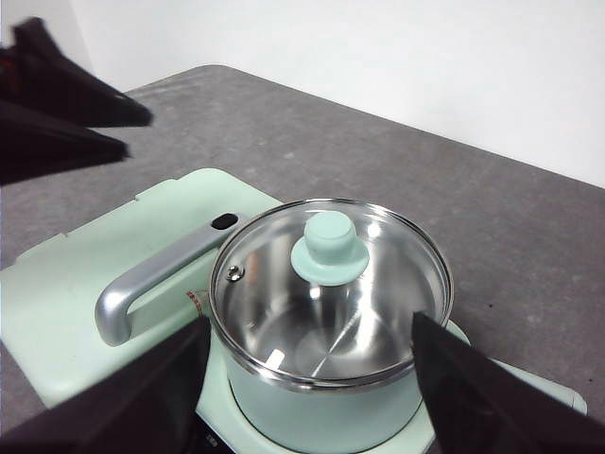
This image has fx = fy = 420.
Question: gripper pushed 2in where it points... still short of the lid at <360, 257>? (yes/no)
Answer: yes

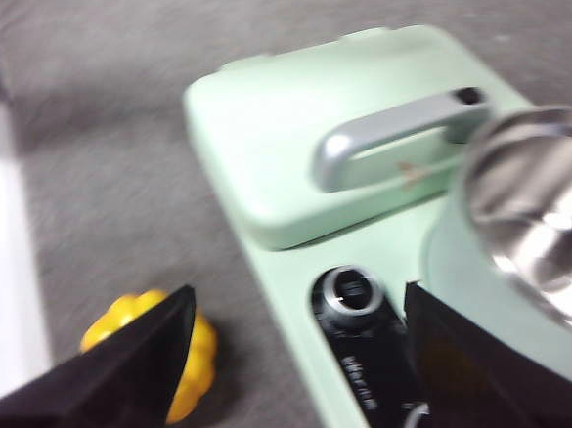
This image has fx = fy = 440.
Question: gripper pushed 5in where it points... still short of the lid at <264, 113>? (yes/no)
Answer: yes

